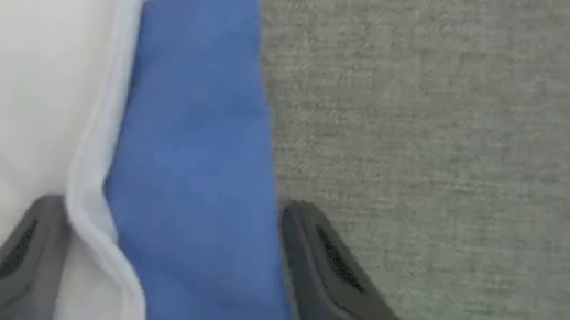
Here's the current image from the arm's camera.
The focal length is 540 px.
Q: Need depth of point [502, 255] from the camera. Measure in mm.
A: 104 millimeters
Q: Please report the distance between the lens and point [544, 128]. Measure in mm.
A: 107 millimeters
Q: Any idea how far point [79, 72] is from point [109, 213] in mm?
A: 29 millimeters
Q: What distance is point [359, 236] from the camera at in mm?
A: 103 millimeters
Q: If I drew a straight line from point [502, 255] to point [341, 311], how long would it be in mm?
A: 36 millimeters
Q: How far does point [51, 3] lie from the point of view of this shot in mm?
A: 103 millimeters
